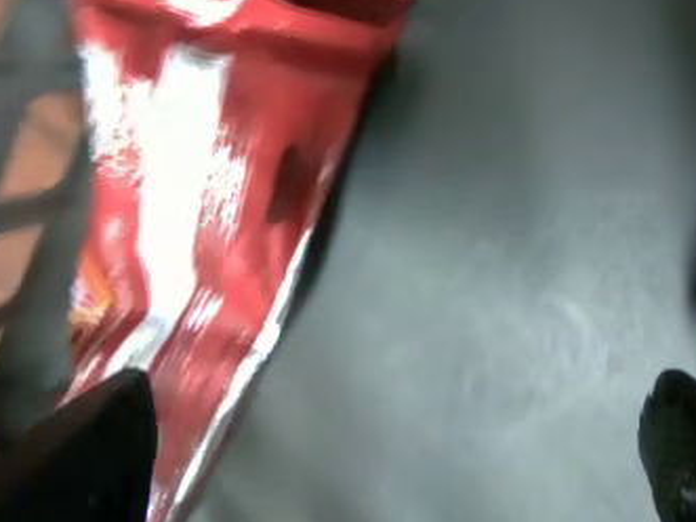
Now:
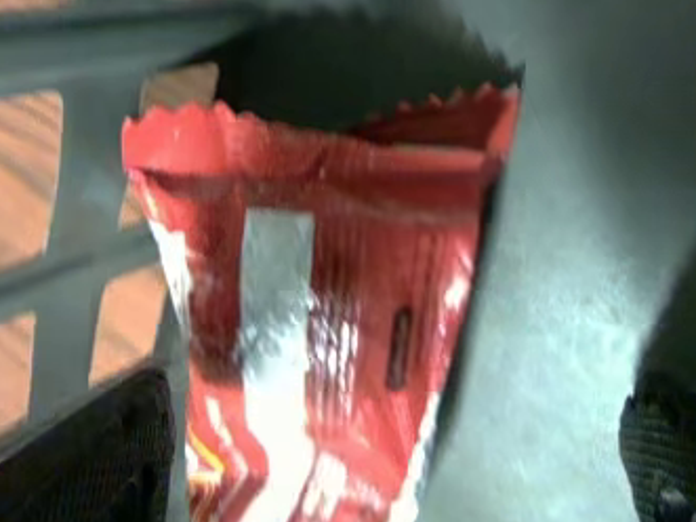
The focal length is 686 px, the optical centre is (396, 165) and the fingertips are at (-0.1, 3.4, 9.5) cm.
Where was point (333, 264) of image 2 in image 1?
[237, 102]
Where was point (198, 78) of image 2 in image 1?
out of view
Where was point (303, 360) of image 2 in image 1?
[199, 183]
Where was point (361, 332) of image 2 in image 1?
[251, 167]
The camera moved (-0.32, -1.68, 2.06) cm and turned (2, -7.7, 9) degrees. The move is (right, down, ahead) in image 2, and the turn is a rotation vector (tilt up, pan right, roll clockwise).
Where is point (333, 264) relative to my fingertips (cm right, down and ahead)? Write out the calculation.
Match in image 1: (237, 102)
Lens distortion: small
Corrected for the turn = (237, 102) rotated by (-2, 7.7, -9) degrees = (326, 145)
Shift in y = 145 − 264 = -119 px
Pixels from centre = 145 − 165 = -20 px
Depth = (focal length × move down − pixels from centre × move ahead) / shift = (686 × (-1.68) − (-20) × 2.06) / (-119) = (-1152.48 − (-41.2)) / (-119) = -1111.28 / (-119) = 9.3 cm
Right of the camera = (x − centre x) × depth / focal length = (333 − 396) × 9.3 / 686 = -0.9 cm
Down from the camera = (y − centre y) × depth / focal length = (264 − 165) × 9.3 / 686 = 1.3 cm
From the fingertips = (right, down, depth) − fingertips = (-0.9, 1.3, 9.3) − (-0.1, 3.4, 9.5) = (-0.8, -2.1, -0.2) cm
Would closing now pinch that exact spot? no
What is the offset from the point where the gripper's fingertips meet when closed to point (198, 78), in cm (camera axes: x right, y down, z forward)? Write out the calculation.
Match in image 1: out of view, so can't triangulate
Depth by eye ≈ 9.4 cm
Right of the camera = (x − centre x) × depth / focal length = (198 − 396) × 9.4 / 686 = -2.7 cm
Down from the camera = (y − centre y) × depth / focal length = (78 − 165) × 9.4 / 686 = -1.2 cm
From the fingertips = (right, down, depth) − fingertips = (-2.7, -1.2, 9.4) − (-0.1, 3.4, 9.5) = (-2.6, -4.6, -0.1) cm
Would closing now pinch that exact spot? no
